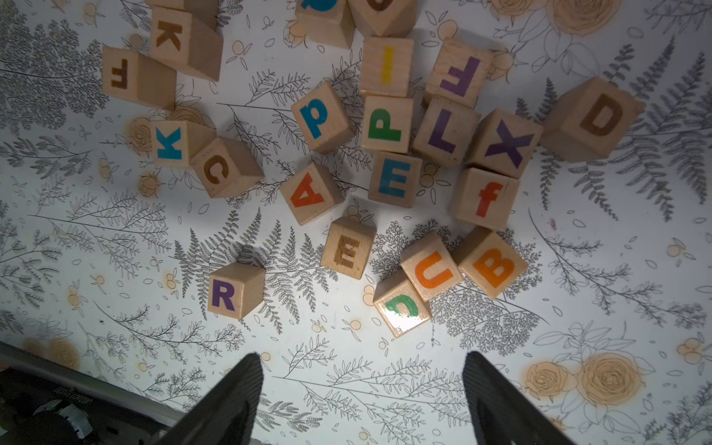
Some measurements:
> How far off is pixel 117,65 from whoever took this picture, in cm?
That's 17.4 cm.
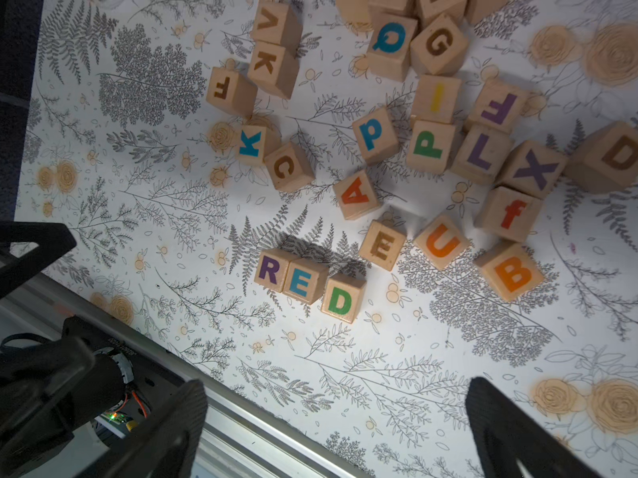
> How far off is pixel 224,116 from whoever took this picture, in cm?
That's 28.6 cm.
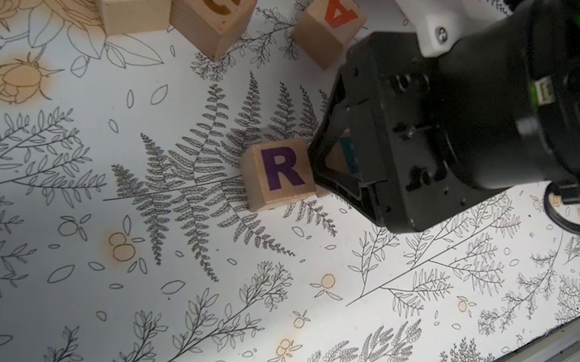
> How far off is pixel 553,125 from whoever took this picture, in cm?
That's 10.1 cm.
